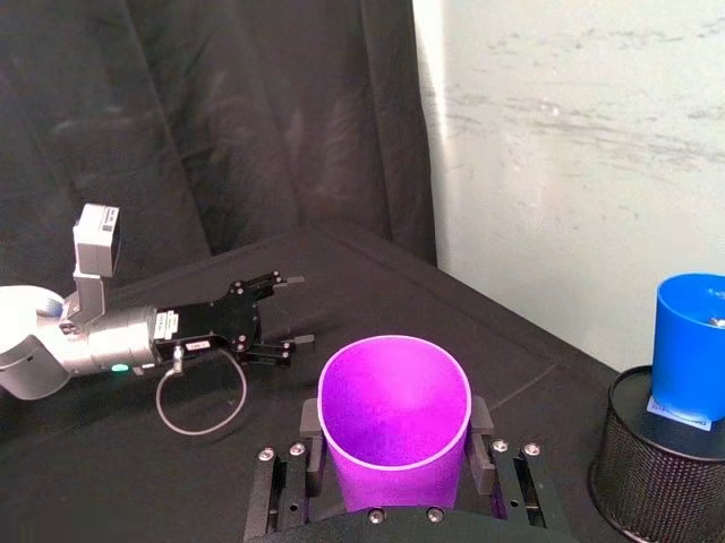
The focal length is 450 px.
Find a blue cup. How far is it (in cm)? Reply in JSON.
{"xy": [688, 362], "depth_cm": 26.6}
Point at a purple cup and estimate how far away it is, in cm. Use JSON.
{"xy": [393, 396], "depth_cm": 17.3}
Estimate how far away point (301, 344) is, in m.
0.426
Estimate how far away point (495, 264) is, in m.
1.007
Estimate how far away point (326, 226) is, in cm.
90.7
